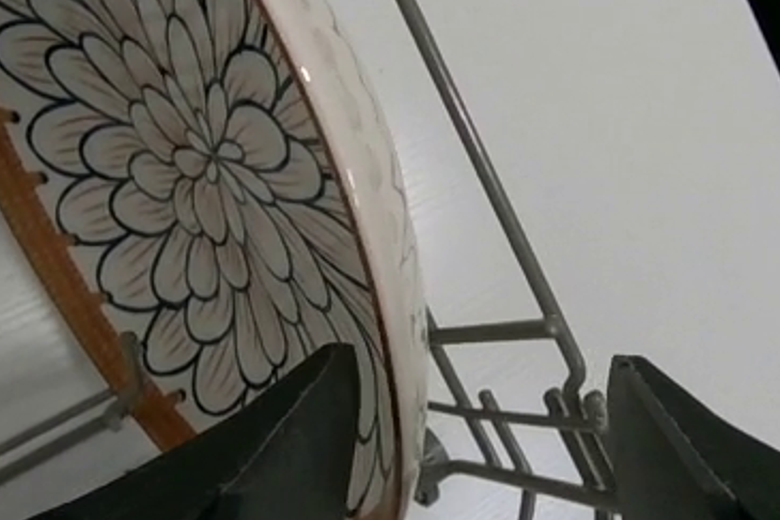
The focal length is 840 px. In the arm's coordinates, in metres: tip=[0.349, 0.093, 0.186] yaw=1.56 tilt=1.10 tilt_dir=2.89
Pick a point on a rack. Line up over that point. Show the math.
Rack: pixel (573, 411)
Where the gripper would land: (265, 402)
Gap right in the image ~ 0.063 m
Gap up in the image ~ -0.005 m
Image right, in the arm's axes = (cos(yaw), sin(yaw)) = (cos(1.56), sin(1.56)) = (0.011, 1.000)
Image up, in the arm's axes = (-sin(yaw), cos(yaw)) = (-1.000, 0.011)
Move = gap right * image right + gap up * image up = 0.063 * (0.011, 1.000) + (-0.005) * (-1.000, 0.011) = (0.006, 0.063) m
Goal = tip + move = (0.349, 0.093) + (0.006, 0.063) = (0.355, 0.156) m
Length of the move = sqrt(0.006**2 + 0.063**2) = 0.063 m
Lined up before the move (within 0.02 m)? 0.063 >= 0.02, so no
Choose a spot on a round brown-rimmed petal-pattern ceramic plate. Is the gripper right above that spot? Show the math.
Round brown-rimmed petal-pattern ceramic plate: pixel (131, 212)
Where the gripper would land: (265, 402)
Gap right in the image ~ -0.056 m
Gap up in the image ~ 0.056 m
Image right, in the arm's axes = (cos(yaw), sin(yaw)) = (cos(1.56), sin(1.56)) = (0.011, 1.000)
Image up, in the arm's axes = (-sin(yaw), cos(yaw)) = (-1.000, 0.011)
Move = gap right * image right + gap up * image up = -0.056 * (0.011, 1.000) + 0.056 * (-1.000, 0.011) = (-0.057, -0.055) m
Goal = tip + move = (0.349, 0.093) + (-0.057, -0.055) = (0.292, 0.038) m
Length of the move = sqrt((-0.057)**2 + (-0.055)**2) = 0.079 m
Lined up (within 0.02 m)? 0.079 >= 0.02, so no
